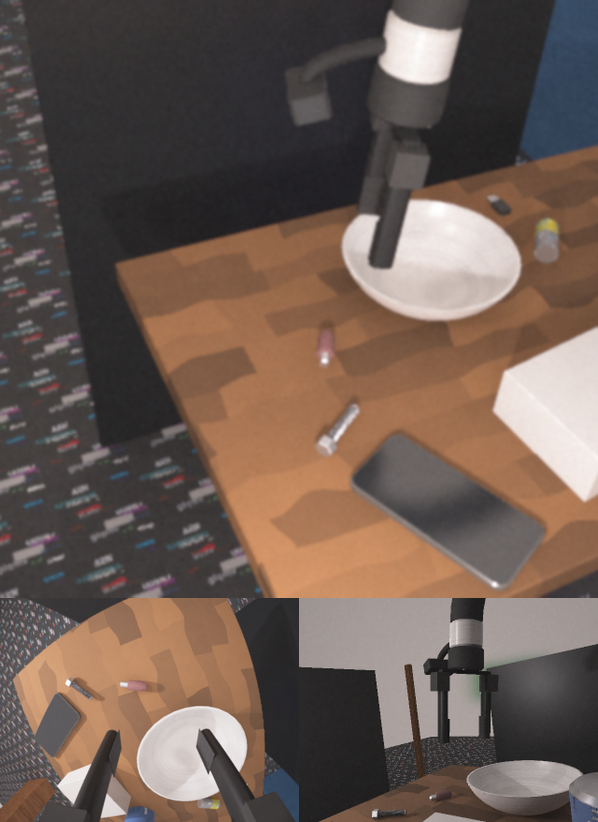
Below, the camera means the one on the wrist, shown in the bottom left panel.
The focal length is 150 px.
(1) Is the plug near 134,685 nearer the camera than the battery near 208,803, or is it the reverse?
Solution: plug
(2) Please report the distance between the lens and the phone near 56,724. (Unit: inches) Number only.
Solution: 10.8
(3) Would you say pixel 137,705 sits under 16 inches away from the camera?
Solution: yes
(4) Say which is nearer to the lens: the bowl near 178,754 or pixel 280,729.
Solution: bowl near 178,754
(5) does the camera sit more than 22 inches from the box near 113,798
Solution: no
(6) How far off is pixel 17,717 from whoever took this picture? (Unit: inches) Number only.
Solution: 42.2
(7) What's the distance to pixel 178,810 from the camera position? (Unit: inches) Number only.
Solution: 12.6
